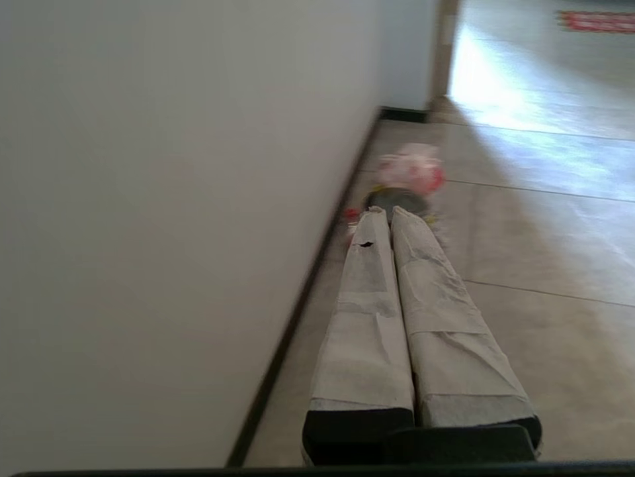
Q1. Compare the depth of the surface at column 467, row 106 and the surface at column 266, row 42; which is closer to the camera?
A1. the surface at column 266, row 42

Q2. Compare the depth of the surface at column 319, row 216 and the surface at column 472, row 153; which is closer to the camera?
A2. the surface at column 319, row 216

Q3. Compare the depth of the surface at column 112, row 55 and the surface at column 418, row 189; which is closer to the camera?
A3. the surface at column 112, row 55

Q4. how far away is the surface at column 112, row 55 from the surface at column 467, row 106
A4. 1.523 m

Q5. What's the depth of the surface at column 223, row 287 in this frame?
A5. 0.618 m

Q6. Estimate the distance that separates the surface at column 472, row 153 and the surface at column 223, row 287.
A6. 1.071 m

